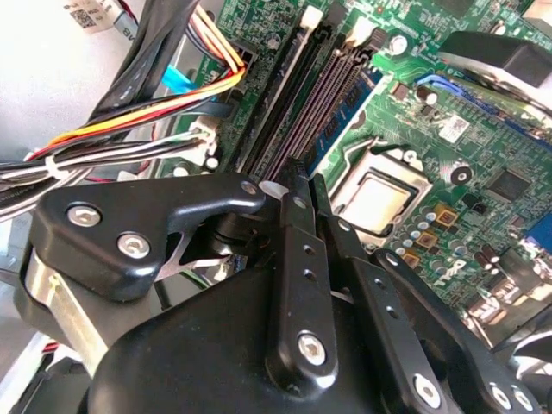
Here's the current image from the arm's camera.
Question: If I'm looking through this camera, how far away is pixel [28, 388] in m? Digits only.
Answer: 0.177

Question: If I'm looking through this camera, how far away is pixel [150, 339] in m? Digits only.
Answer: 0.061

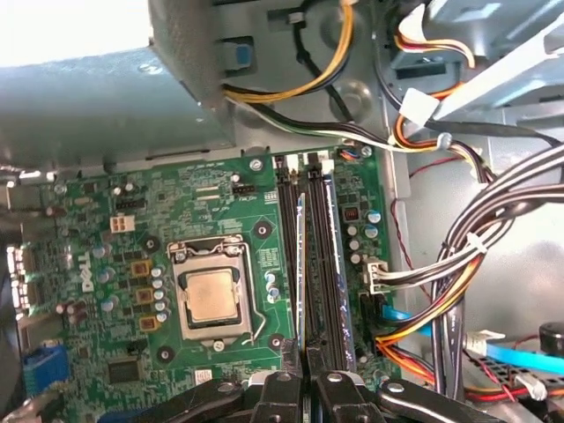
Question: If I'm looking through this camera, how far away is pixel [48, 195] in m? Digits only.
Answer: 0.232

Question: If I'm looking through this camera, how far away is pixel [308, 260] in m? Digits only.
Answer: 0.219

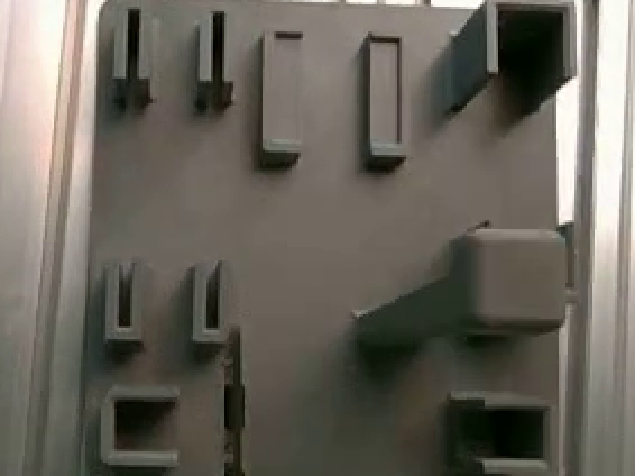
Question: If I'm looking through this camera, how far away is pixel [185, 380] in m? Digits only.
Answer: 0.375

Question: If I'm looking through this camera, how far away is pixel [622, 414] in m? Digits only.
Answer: 0.414

